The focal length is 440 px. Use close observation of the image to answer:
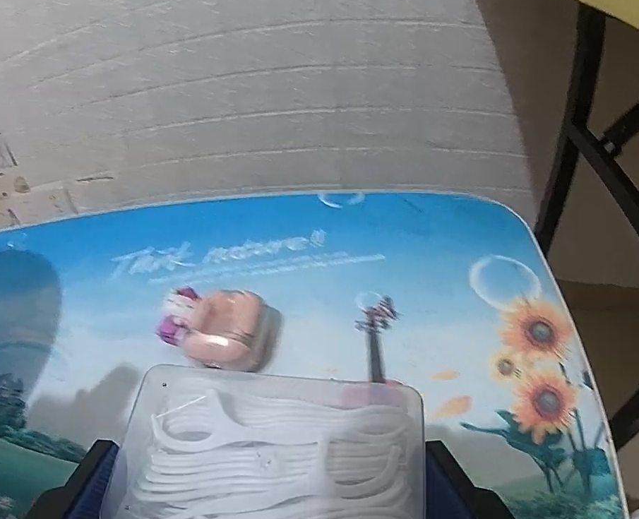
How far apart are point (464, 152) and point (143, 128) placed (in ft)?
1.887

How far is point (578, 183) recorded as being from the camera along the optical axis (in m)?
0.724

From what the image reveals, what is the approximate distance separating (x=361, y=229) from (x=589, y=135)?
43.3 cm

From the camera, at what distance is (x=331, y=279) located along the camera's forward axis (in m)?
0.267

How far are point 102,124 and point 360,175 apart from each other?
0.494 m

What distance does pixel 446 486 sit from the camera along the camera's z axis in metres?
0.086

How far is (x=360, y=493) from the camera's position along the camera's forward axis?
9.2 centimetres

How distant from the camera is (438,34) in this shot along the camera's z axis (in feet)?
1.930

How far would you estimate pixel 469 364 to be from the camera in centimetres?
21.4

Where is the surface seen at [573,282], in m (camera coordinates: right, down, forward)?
(0.595, 0.030, 0.885)

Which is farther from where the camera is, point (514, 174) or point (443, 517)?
point (514, 174)

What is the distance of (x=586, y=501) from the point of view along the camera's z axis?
14.9 centimetres

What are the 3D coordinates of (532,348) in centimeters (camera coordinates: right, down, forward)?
(12.0, 4.5, 21.8)

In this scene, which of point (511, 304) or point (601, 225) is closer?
point (511, 304)

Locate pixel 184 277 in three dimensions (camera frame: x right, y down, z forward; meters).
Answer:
(-0.089, 0.011, 0.277)

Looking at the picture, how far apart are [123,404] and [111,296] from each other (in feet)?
0.301

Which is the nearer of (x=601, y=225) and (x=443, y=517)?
(x=443, y=517)

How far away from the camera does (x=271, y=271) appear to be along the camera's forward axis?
276 millimetres

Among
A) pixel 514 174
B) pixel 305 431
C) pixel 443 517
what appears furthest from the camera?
pixel 514 174

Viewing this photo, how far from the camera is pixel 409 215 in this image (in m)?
0.315

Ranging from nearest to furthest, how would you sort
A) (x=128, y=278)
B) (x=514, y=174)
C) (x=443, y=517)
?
(x=443, y=517) < (x=128, y=278) < (x=514, y=174)

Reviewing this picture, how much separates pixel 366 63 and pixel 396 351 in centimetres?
55.0

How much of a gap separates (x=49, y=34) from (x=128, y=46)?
161 mm
